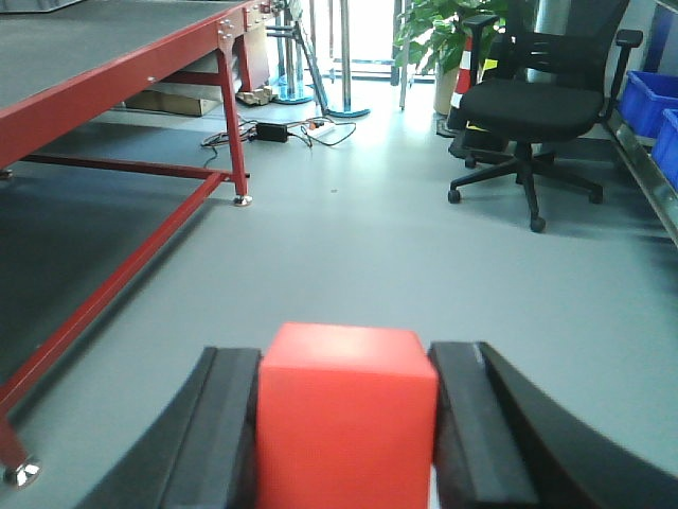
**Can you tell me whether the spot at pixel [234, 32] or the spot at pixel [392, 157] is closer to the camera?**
the spot at pixel [234, 32]

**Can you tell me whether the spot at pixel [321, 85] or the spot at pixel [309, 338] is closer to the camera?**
the spot at pixel [309, 338]

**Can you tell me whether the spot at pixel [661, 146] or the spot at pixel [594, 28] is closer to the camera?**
the spot at pixel [661, 146]

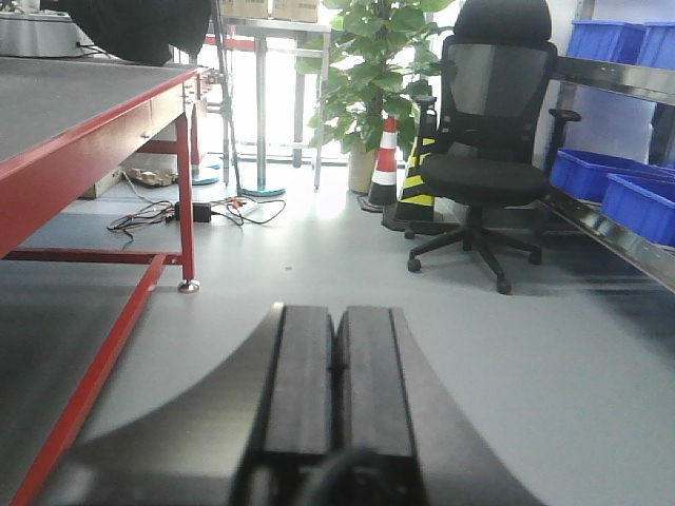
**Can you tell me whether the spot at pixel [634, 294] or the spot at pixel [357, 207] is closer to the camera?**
the spot at pixel [634, 294]

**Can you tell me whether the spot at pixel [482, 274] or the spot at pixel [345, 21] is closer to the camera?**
the spot at pixel [482, 274]

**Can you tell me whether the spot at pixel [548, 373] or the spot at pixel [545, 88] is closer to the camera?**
the spot at pixel [548, 373]

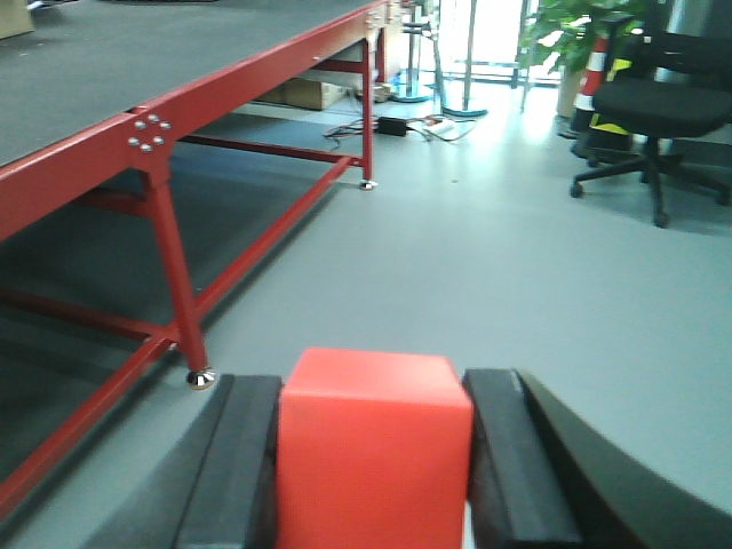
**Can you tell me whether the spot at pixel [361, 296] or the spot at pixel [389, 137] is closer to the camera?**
the spot at pixel [361, 296]

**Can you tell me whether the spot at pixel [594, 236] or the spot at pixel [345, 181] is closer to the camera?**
the spot at pixel [594, 236]

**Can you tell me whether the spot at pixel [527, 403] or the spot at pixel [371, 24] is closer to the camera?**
the spot at pixel [527, 403]

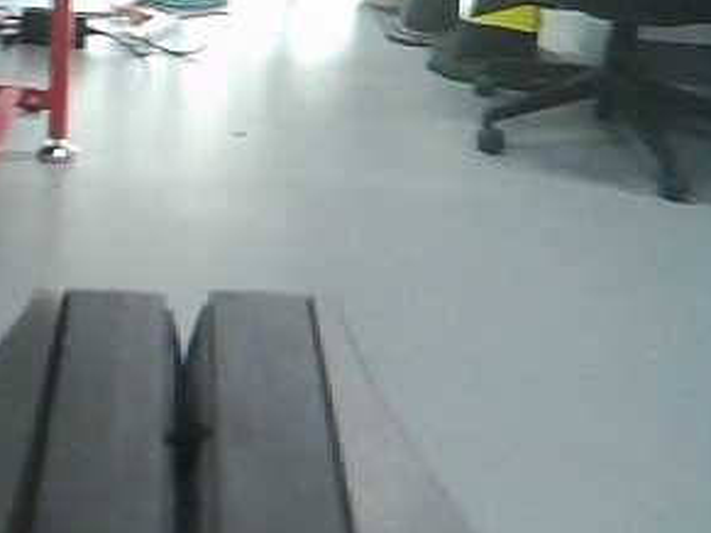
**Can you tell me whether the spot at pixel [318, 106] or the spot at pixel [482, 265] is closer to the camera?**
the spot at pixel [482, 265]

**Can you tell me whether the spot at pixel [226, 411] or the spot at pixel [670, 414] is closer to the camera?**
the spot at pixel [226, 411]

